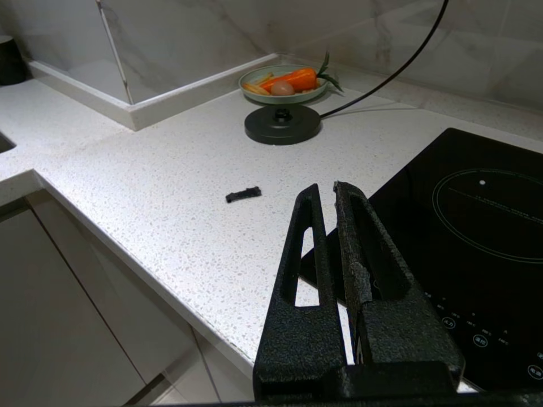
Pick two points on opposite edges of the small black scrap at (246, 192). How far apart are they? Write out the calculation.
Real size ≈ 5.0 cm
Edge pixels: (225, 198), (260, 190)
Apparent size = sqrt((260 - 225)^2 + (198 - 190)^2) = 36 px
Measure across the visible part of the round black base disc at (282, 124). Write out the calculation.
Real size ≈ 13.7 cm
Edge pixels: (245, 124), (320, 124)
Apparent size = 320 - 245 = 75 px
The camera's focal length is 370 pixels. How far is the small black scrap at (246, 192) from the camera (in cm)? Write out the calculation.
Depth = focal length * real size / apparent size = 370 * 5.0 / 36 = 51.4 cm
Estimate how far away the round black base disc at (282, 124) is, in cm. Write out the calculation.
Depth = focal length * real size / apparent size = 370 * 13.7 / 75 = 67.6 cm
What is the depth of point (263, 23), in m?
0.84
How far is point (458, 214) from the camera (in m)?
0.47
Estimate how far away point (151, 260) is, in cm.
42.9
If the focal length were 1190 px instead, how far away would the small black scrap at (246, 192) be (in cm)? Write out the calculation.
Depth = focal length * real size / apparent size = 1190 * 5.0 / 36 = 165.3 cm
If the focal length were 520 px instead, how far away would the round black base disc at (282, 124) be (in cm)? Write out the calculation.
Depth = focal length * real size / apparent size = 520 * 13.7 / 75 = 95.0 cm
